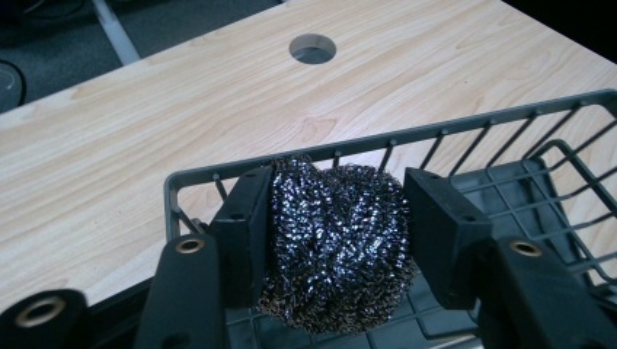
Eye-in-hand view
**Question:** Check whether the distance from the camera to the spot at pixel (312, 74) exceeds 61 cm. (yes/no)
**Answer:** No.

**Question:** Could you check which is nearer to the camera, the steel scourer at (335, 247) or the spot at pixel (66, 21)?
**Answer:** Depth-wise, of the steel scourer at (335, 247) and the spot at pixel (66, 21), the nearer is the steel scourer at (335, 247).

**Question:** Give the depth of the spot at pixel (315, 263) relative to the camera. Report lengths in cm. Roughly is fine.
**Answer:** The range from the camera to the spot at pixel (315, 263) is 9 cm.

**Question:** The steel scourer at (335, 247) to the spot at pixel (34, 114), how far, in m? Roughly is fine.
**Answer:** The distance of the steel scourer at (335, 247) from the spot at pixel (34, 114) is about 0.32 m.

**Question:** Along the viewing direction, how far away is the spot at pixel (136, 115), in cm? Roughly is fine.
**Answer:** From the viewpoint of this photo, the spot at pixel (136, 115) is 28 cm away.

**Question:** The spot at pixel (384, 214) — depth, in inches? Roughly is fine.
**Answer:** In this image, the depth of the spot at pixel (384, 214) is roughly 4 in.

